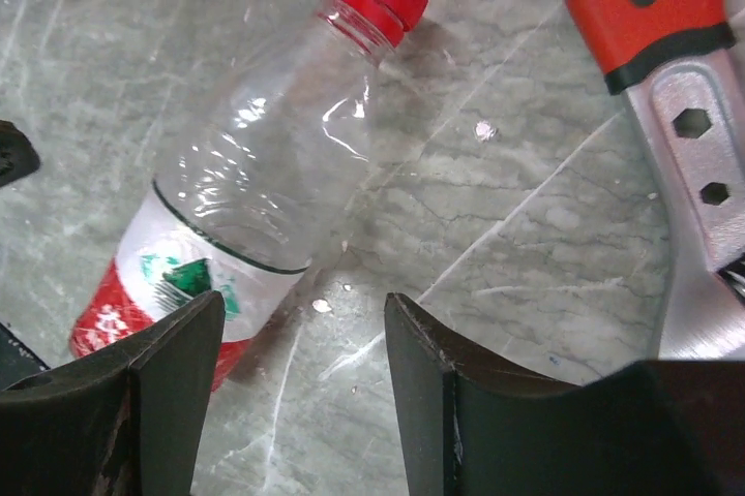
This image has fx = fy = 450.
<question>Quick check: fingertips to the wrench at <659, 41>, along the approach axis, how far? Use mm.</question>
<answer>40</answer>
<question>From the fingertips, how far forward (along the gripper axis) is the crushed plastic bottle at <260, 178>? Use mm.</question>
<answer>32</answer>
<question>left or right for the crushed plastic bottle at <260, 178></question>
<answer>left</answer>
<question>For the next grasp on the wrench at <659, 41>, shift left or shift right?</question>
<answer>right</answer>
